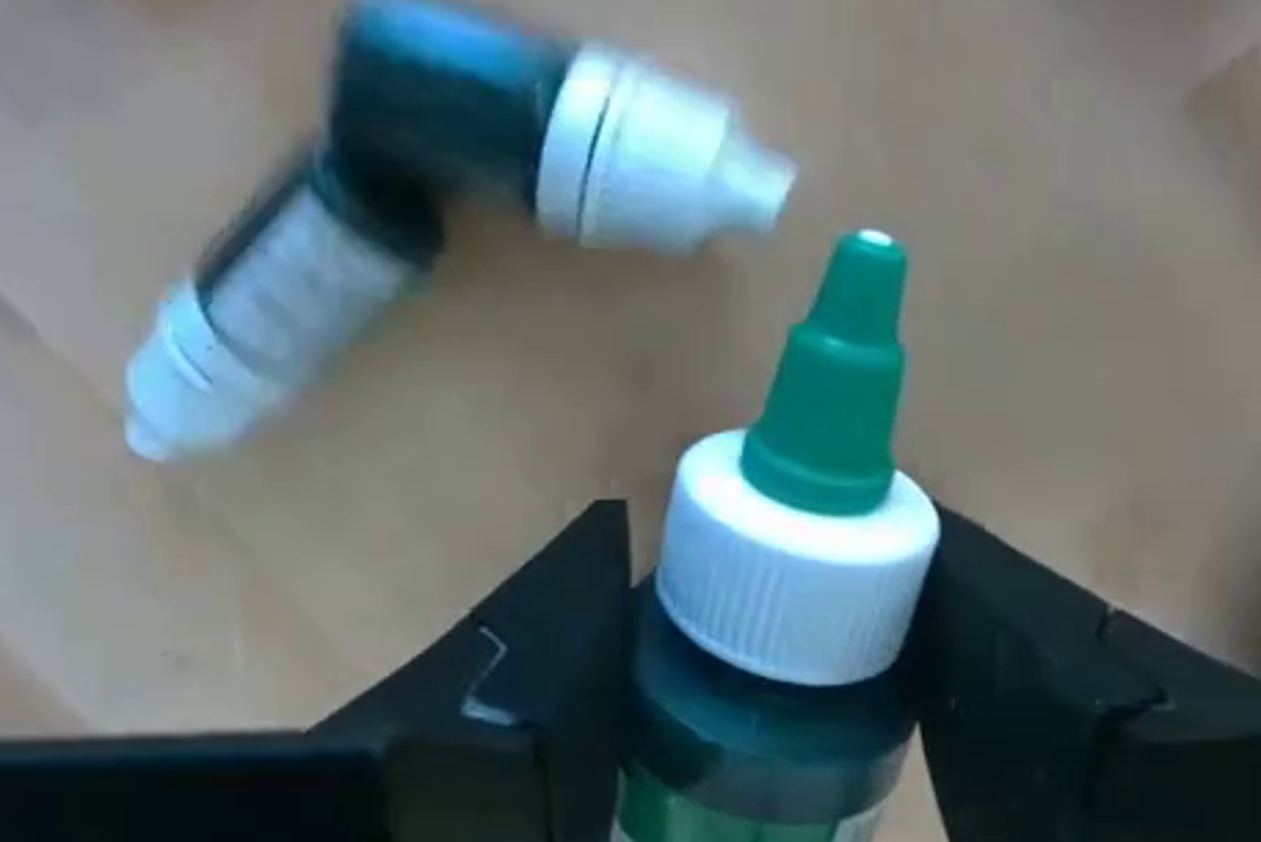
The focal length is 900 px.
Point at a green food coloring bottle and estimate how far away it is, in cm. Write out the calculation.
Position in the image: (787, 495)
Opposite edges: (663, 554), (920, 589)
Size in the image = √((920 − 663)² + (589 − 554)²) = 259 px
Physical size ≈ 2.5 cm
Distance = focal length × physical size ÷ size in the image = 900 × 2.5 ÷ 259 = 8.7 cm
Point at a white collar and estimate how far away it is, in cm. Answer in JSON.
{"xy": [796, 567], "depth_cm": 8.0}
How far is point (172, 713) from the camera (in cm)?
14.4
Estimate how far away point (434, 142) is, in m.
0.095
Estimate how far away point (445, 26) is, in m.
0.091
